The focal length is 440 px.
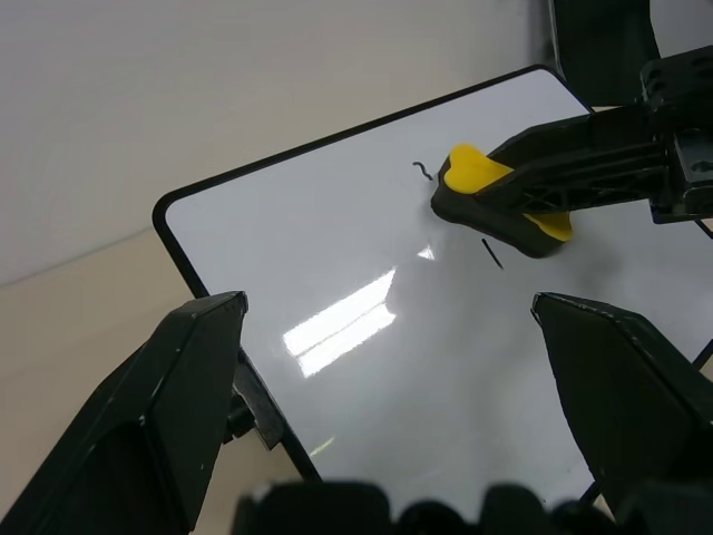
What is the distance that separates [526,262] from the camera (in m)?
0.215

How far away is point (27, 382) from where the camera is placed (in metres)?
0.314

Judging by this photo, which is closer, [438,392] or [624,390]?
[624,390]

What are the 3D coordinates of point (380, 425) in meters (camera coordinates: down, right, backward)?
(0.056, 0.008, -0.158)

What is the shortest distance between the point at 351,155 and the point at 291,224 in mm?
52

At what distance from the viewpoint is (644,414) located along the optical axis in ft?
0.223

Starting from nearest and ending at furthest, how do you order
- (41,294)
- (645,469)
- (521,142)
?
(645,469)
(521,142)
(41,294)

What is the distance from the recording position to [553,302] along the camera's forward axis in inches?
3.92

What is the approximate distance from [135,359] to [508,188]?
16.4 cm

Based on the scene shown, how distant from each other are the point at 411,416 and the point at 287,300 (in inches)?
2.51

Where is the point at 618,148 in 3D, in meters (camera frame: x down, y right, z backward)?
(-0.047, 0.102, -0.168)

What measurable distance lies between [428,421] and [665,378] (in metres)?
0.108

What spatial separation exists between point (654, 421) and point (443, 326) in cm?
12.2

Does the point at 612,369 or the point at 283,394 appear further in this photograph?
the point at 283,394

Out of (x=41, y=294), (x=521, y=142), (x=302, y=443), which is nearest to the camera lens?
(x=302, y=443)

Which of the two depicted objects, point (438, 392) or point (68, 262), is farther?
point (68, 262)

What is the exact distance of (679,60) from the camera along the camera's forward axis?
173 mm

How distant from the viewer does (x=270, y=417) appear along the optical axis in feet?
0.479

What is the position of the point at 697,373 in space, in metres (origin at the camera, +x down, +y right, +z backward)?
(0.016, 0.052, -0.065)

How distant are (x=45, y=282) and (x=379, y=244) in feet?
1.028

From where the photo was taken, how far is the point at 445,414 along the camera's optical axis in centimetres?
16.6

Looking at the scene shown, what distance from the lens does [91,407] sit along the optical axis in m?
0.061

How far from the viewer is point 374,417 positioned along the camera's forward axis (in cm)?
15.9
